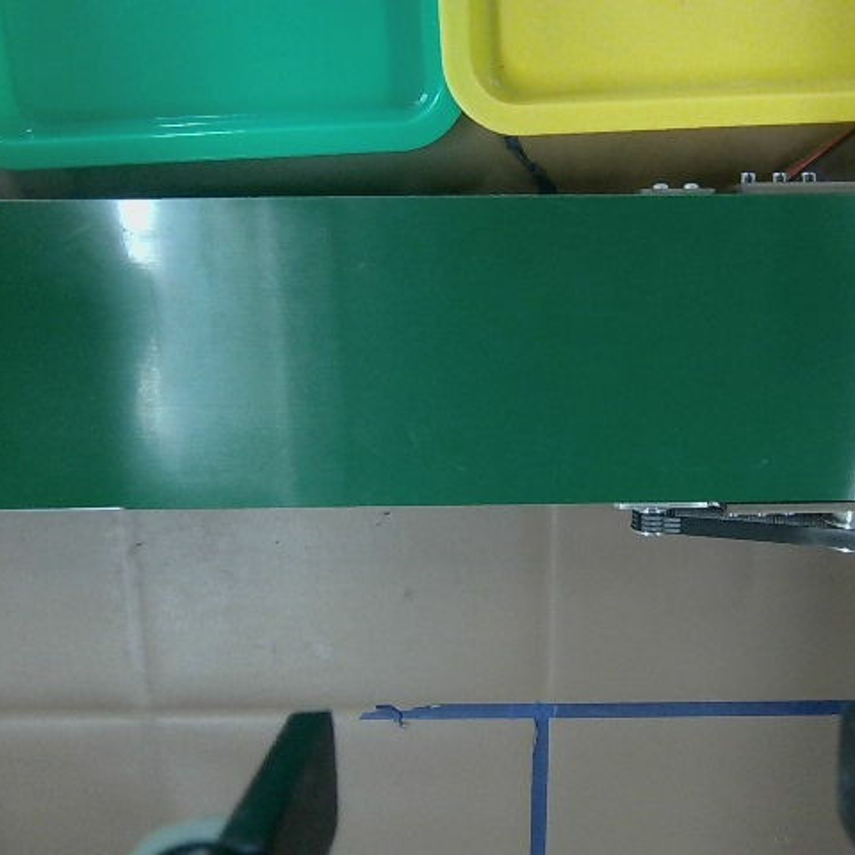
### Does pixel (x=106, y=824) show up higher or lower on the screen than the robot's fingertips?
lower

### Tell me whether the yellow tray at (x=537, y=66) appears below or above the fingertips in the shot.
above

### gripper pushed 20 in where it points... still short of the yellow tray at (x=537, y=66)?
no

